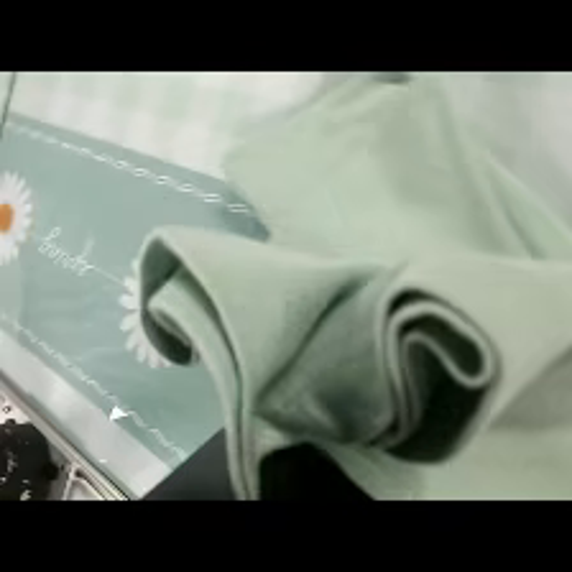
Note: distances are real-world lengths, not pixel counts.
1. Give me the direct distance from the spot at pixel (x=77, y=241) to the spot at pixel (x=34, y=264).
About 8.8 centimetres apart.
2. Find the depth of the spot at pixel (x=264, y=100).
I'd estimate 53.5 centimetres.
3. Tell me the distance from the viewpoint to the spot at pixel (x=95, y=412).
Maybe 64.5 centimetres.
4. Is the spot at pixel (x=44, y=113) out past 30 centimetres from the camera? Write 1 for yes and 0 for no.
1
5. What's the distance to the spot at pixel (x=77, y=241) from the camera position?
69.0 centimetres.
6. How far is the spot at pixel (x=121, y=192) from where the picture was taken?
About 64.9 centimetres from the camera.
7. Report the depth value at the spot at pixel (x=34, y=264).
Roughly 74.0 centimetres from the viewpoint.
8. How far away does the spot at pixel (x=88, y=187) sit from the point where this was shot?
68.7 centimetres.
